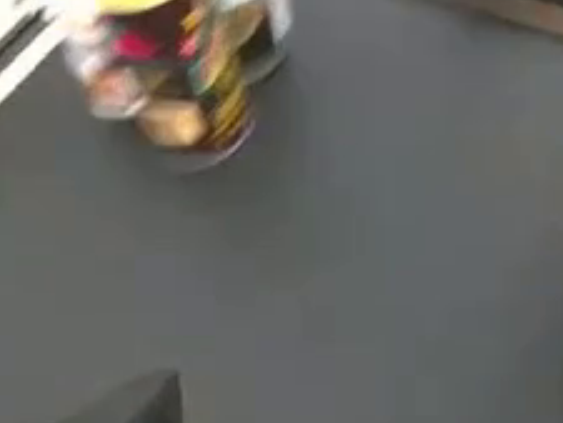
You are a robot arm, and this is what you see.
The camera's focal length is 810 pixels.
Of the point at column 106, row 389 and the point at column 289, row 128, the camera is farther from the point at column 289, row 128.
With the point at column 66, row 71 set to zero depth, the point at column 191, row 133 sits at -8.0 centimeters.
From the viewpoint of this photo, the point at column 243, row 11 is 37.5 centimeters away.
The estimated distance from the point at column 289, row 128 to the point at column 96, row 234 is 10.5 centimeters.
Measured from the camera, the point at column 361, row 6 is 44.9 centimeters away.
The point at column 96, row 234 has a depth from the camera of 38.7 centimeters.
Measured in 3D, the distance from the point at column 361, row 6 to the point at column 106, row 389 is 24.4 centimeters.
